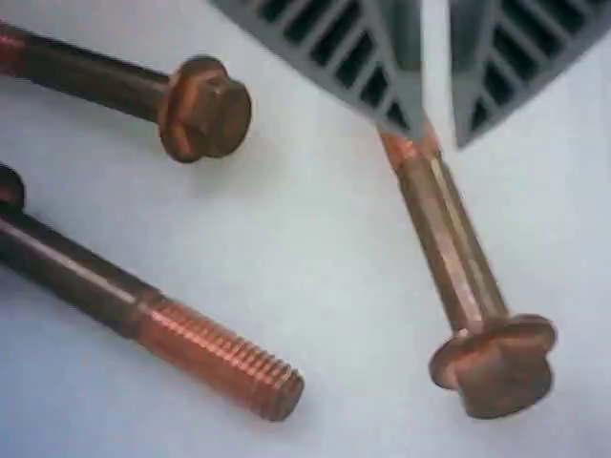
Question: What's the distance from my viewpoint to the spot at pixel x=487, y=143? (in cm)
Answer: Somewhere near 15.7cm.

